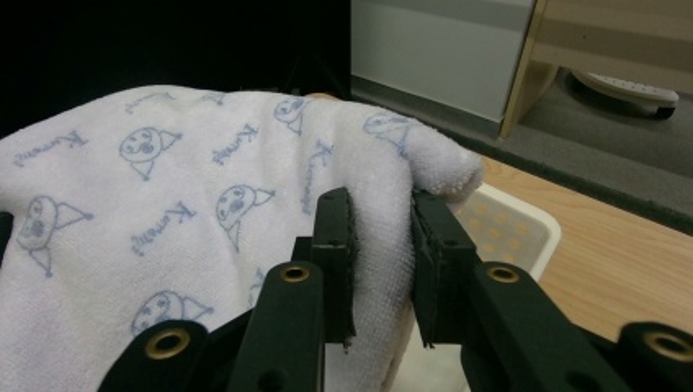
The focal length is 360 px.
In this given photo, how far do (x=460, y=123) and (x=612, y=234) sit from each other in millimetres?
1164

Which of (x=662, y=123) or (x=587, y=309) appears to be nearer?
(x=587, y=309)

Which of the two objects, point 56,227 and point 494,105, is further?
point 494,105

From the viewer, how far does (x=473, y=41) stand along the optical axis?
119.1cm

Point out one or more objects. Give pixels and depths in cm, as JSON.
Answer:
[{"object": "towel", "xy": [188, 203], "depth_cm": 13.8}]

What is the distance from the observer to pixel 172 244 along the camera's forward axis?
0.409 ft

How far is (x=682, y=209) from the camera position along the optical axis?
41.20 inches

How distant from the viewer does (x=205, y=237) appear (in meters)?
0.124

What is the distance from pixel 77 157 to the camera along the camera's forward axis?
0.499 ft

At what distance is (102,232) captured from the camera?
130 millimetres

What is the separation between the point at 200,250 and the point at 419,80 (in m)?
1.401

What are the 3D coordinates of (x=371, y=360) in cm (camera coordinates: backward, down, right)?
(-8.4, 3.9, 0.6)

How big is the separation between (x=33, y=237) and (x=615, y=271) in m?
0.372

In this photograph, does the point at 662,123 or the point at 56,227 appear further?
the point at 662,123

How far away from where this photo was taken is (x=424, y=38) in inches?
50.25

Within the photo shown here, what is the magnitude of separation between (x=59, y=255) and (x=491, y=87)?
1350mm

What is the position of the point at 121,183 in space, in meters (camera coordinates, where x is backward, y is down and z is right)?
(-0.148, -0.005, -0.094)

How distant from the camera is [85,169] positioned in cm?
15.0
